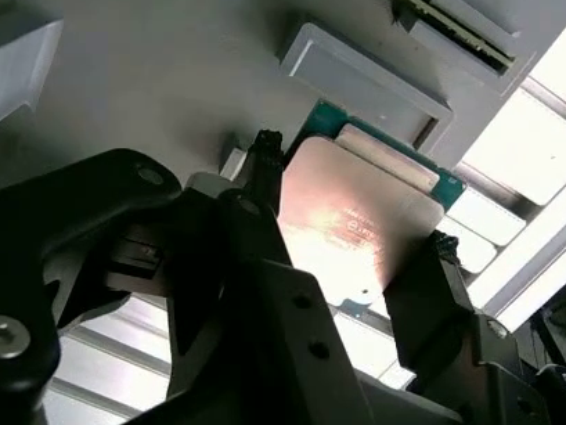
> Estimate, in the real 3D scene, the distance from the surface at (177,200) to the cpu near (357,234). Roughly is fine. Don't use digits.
Five centimetres
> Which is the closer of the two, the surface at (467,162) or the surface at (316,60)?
The surface at (316,60)
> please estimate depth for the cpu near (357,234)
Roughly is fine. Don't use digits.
Fourteen centimetres
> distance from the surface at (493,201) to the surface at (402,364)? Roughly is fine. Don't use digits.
Eleven centimetres
